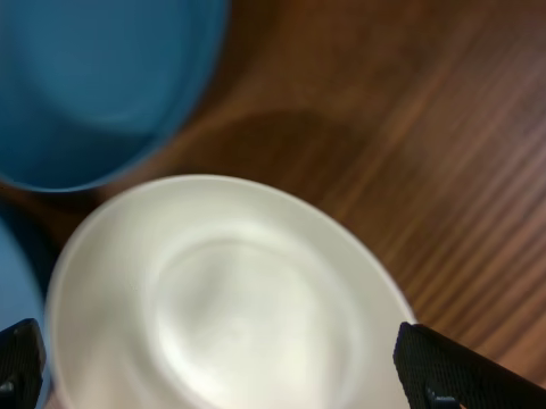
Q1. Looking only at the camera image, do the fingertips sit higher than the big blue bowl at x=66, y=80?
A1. Nope.

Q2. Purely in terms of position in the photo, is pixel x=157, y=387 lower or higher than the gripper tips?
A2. Lower.

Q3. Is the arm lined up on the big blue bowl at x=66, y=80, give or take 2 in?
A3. Nope.

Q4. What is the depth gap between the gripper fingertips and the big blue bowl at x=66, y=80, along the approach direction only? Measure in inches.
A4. 7.7 in.

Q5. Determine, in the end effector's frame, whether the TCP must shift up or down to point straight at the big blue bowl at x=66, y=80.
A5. Up.

